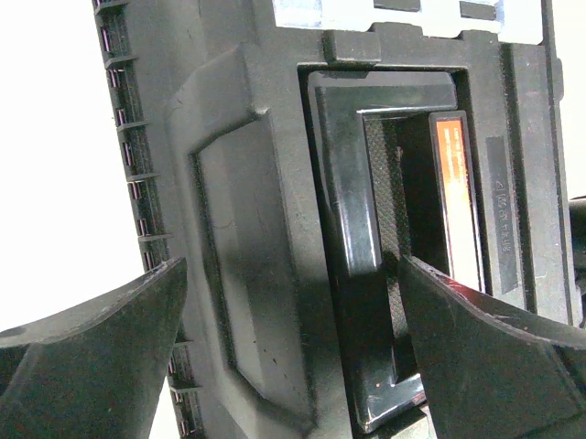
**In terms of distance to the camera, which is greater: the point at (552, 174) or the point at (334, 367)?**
The point at (552, 174)

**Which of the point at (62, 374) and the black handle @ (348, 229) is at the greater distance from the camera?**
The black handle @ (348, 229)

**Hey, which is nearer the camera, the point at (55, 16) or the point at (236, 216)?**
The point at (236, 216)

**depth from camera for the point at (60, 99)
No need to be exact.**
24cm

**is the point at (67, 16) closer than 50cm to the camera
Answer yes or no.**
Yes

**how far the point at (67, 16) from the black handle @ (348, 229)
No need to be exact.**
25cm

